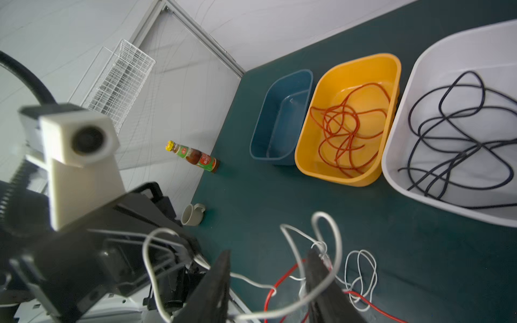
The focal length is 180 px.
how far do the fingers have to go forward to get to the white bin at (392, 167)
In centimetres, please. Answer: ~17.8 centimetres
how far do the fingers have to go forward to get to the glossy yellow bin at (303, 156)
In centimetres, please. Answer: ~29.5 centimetres
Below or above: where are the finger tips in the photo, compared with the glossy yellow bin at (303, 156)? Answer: below
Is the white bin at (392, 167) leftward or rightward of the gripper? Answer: right
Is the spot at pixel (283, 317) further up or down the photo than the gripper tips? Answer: down
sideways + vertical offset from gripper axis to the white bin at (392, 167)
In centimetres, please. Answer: right: 19.3 centimetres and down: 4.7 centimetres
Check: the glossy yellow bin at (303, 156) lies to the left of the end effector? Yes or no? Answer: no
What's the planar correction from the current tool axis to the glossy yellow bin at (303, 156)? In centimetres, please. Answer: right: 8.7 centimetres and down: 8.7 centimetres
